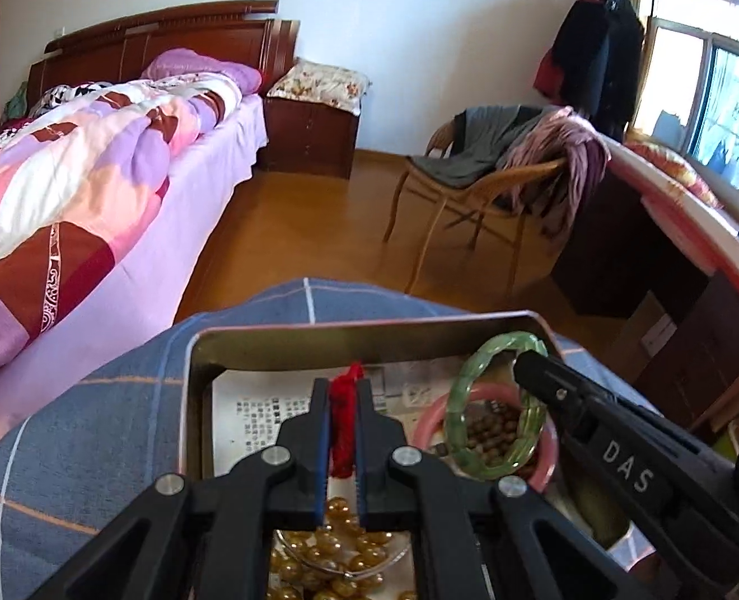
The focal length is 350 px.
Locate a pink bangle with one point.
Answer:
[548,459]

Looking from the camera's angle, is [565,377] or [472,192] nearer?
[565,377]

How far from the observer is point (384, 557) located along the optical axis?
4.34 inches

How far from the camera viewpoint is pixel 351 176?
6.312ft

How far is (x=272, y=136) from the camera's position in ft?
5.463

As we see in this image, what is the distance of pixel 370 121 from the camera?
1989 millimetres

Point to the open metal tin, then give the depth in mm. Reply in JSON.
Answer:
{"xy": [350, 338], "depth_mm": 173}

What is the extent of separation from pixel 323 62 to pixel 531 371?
216.1 cm

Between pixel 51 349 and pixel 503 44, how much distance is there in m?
2.557

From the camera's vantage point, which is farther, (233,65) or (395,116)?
(395,116)

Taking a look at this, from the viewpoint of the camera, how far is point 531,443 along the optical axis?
142mm

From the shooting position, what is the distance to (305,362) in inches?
7.09

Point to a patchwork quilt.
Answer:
[42, 201]

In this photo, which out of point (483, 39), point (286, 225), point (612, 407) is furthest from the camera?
point (483, 39)

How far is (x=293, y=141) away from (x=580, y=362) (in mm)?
1818

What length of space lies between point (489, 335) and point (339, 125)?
175.8 cm

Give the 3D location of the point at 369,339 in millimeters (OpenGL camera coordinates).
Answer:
(0, -20, -177)

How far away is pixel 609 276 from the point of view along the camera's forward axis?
124.0 centimetres

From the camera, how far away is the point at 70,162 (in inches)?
16.64

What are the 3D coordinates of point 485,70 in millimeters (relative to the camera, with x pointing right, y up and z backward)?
(787, 1485, -1776)
